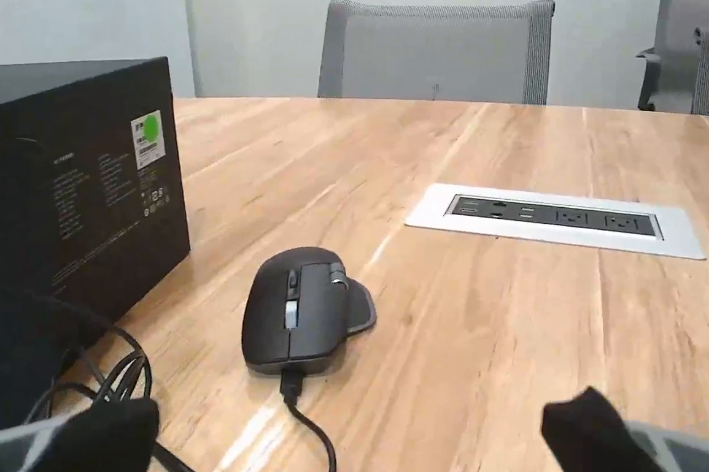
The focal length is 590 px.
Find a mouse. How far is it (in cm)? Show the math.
Location: (309, 307)
Edges: (245, 360), (345, 270)
Size in pixels = √((345 − 245)² + (360 − 270)²) = 135 px
Actual size ≈ 7.8 cm
Distance from the camera = focal length × actual size ÷ size in pixels = 590 × 7.8 ÷ 135 = 34.1 cm
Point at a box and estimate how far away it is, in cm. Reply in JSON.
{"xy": [26, 180], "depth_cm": 28.2}
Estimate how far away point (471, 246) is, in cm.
47.9
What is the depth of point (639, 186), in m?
0.61
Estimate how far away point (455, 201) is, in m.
0.57
